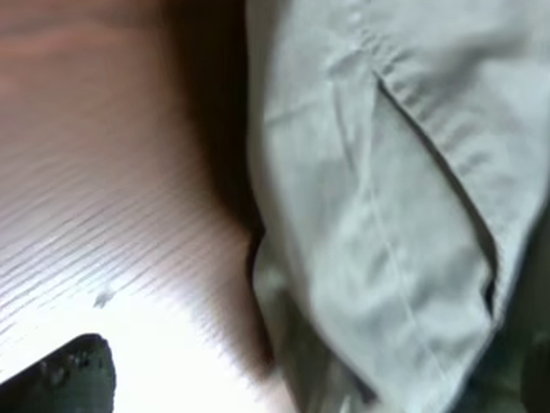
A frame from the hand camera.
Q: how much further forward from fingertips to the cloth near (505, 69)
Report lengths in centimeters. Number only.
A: 15.5
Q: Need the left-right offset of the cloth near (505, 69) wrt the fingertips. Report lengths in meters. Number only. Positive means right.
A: 0.078
